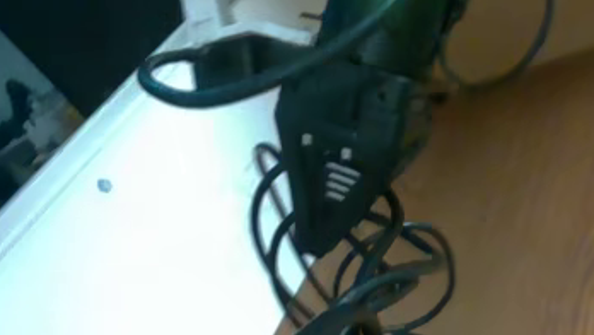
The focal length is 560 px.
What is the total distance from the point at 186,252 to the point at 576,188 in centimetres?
49.1

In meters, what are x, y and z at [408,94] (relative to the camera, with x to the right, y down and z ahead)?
(0.045, -0.029, 0.231)

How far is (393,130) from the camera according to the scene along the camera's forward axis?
0.242 metres

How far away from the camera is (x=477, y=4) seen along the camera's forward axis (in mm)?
943

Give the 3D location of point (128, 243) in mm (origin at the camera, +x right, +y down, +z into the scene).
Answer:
(-207, 94, 667)

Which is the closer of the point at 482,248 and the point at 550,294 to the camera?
the point at 550,294

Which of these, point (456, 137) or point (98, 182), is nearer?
point (98, 182)

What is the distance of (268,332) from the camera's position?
79.7 cm

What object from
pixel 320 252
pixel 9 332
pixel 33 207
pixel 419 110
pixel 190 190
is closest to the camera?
pixel 419 110

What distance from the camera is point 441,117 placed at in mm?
1004

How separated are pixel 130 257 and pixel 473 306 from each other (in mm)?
410

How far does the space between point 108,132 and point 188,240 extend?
173 millimetres

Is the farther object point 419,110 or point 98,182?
point 98,182

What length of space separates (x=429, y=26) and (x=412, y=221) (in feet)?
1.971

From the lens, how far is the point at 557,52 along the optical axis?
0.924 m

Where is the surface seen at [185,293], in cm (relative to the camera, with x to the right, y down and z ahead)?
(-14.7, 16.5, 71.0)

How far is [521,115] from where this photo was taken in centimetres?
86.4

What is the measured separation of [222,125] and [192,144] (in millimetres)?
64

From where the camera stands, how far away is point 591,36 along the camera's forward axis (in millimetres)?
884

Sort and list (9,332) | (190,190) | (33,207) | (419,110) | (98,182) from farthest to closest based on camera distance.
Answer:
(190,190) → (98,182) → (33,207) → (9,332) → (419,110)

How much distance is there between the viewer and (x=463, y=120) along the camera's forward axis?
0.955 metres

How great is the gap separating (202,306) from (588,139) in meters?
0.549

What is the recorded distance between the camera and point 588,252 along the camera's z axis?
0.600 m
